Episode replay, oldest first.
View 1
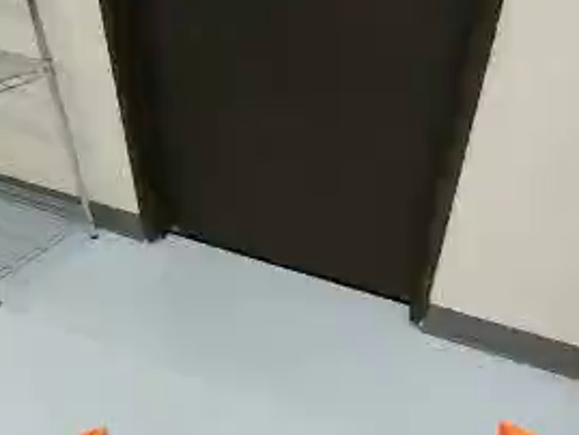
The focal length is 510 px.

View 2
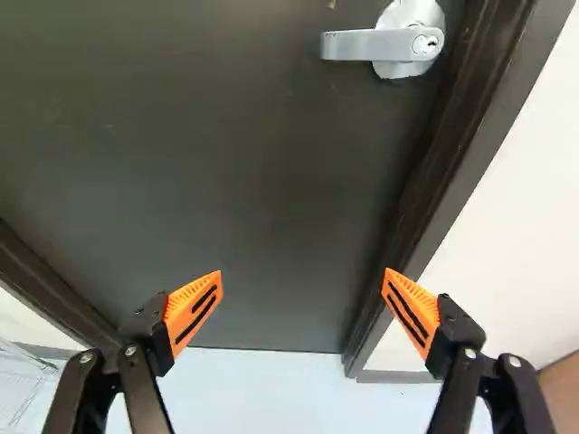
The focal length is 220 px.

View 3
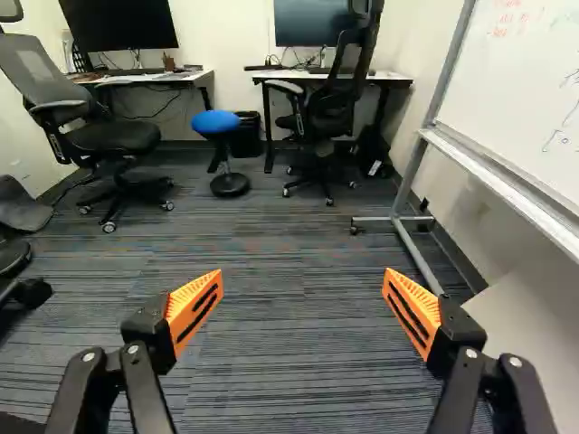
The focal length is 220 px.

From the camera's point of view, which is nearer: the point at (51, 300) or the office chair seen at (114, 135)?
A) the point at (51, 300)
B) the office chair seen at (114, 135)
A)
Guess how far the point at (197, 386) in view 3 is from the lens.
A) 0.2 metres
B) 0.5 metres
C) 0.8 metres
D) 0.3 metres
C)
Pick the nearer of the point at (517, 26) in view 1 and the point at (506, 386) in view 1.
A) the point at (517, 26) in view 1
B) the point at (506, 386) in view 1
A)
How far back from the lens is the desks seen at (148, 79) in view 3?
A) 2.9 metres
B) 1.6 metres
B)
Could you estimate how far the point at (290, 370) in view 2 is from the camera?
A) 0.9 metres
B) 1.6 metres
A)
